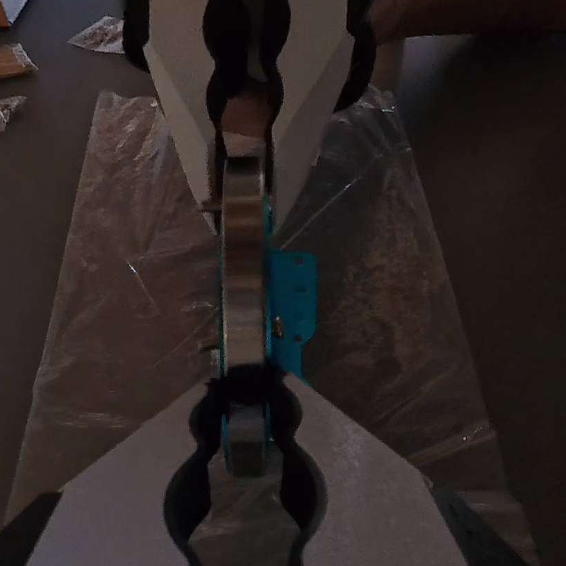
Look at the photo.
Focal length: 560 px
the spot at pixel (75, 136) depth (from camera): 342 mm
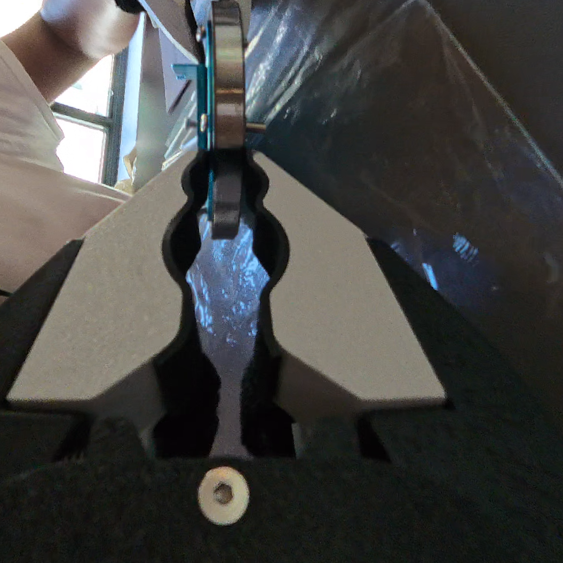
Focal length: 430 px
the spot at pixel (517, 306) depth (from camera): 106 mm
